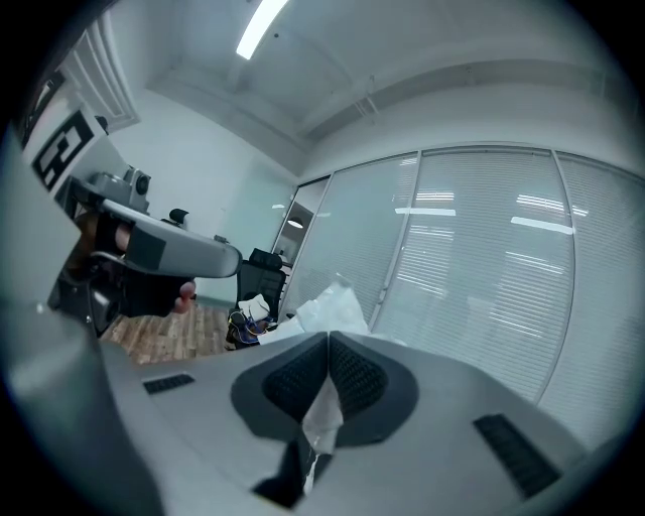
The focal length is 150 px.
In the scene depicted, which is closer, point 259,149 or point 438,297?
point 438,297

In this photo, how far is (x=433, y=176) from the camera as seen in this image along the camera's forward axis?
0.916 m

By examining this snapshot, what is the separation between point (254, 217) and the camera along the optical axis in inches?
87.12

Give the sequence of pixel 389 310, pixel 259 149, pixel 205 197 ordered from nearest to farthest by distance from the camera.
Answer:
pixel 389 310 → pixel 205 197 → pixel 259 149

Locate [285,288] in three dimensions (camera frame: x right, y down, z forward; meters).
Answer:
(-0.486, 0.397, 1.755)

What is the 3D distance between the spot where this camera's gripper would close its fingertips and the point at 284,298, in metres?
1.731

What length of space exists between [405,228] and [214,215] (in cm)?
235.5

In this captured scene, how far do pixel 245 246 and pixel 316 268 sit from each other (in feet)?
4.536

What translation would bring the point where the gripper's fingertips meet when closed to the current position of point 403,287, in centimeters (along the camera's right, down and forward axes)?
(48.4, 14.6, 76.3)

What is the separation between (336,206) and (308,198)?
104.5 cm

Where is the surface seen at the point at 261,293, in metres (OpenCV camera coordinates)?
(-0.633, 0.373, 1.390)

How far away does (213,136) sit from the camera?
5.203 ft

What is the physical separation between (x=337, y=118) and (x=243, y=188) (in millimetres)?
1951

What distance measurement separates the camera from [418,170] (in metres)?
1.019

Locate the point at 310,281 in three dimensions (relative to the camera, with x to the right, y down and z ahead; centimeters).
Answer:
(-15.4, 26.0, 148.5)

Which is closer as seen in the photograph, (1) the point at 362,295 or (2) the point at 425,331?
(2) the point at 425,331

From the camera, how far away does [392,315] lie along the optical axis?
858 millimetres

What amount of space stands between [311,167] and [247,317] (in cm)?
238.1

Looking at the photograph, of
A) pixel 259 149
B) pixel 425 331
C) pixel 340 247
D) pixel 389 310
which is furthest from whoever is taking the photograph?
pixel 259 149

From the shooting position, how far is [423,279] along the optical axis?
80.0 cm

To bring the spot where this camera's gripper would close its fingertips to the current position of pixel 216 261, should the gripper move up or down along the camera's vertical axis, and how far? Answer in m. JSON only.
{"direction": "up", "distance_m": 0.049}

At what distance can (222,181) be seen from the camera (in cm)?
182.8

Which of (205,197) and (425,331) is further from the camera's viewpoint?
(205,197)

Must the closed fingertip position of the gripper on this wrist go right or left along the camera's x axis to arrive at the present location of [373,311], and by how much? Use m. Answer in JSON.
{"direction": "right", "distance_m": 0.320}

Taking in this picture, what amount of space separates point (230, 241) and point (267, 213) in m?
0.738

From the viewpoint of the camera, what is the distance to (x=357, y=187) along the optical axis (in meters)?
1.456

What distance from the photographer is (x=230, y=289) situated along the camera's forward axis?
81.12 inches
